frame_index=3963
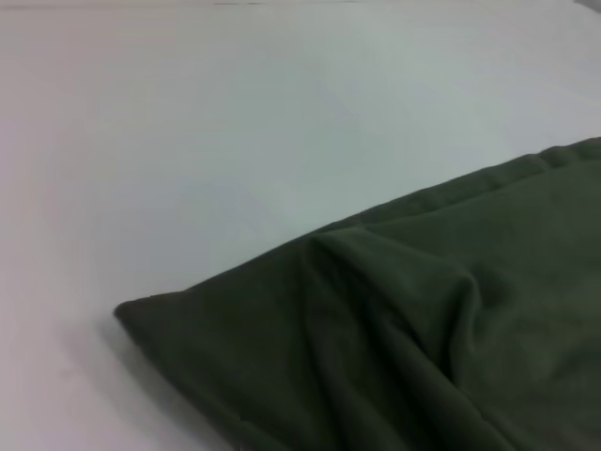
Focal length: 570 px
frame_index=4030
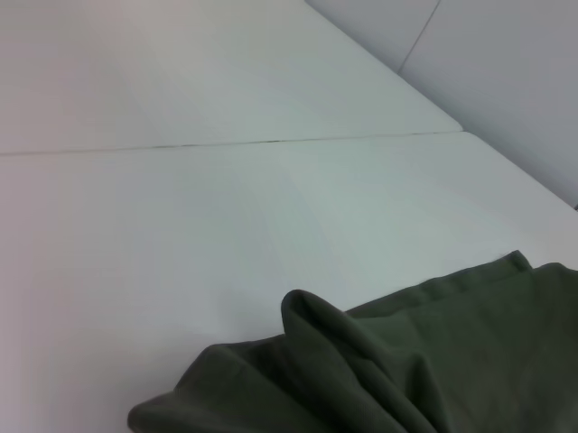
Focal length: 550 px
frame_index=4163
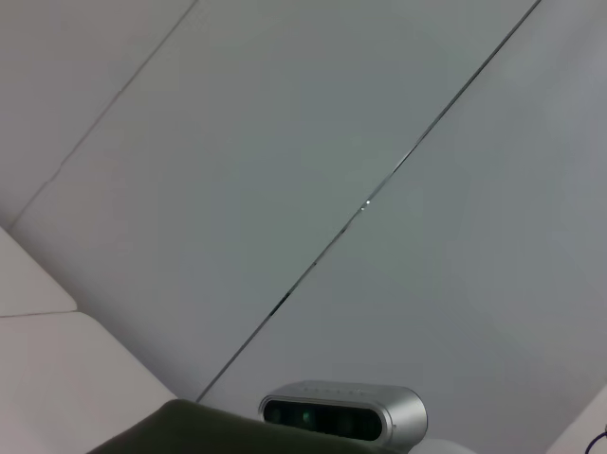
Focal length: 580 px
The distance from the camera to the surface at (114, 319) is 34 in.
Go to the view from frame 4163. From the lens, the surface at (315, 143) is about 33 in away.
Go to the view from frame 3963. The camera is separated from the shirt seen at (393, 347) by 9 in.
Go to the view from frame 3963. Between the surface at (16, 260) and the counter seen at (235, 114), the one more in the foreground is the surface at (16, 260).
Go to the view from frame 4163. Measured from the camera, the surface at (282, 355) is 32 in away.
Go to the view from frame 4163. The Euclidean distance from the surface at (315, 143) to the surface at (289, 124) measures 2 in.
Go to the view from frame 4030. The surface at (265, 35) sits 34 in from the camera.
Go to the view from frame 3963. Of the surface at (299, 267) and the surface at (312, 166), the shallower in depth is the surface at (299, 267).
